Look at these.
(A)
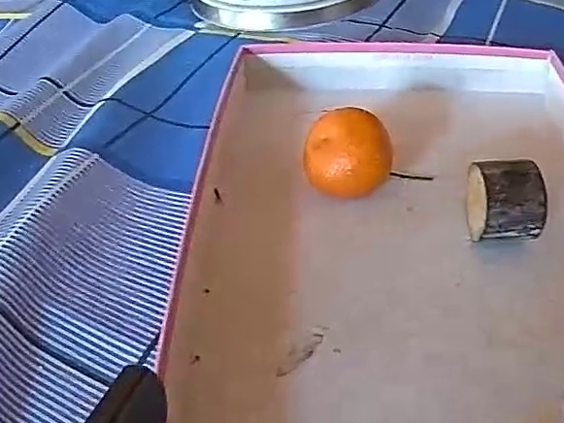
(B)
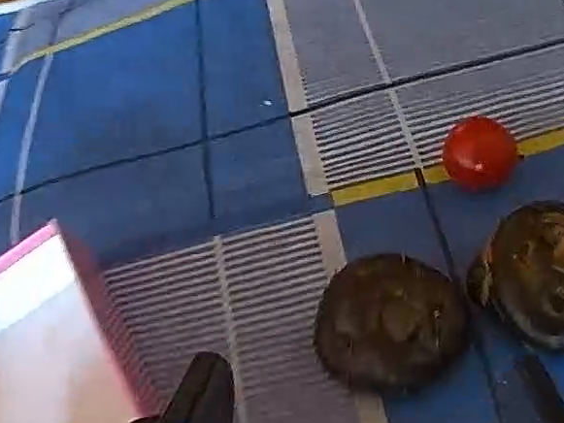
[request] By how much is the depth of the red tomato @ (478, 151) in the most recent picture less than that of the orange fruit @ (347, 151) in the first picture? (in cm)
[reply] 6.1 cm.
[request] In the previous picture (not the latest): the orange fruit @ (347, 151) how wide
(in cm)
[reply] 4.0 cm.
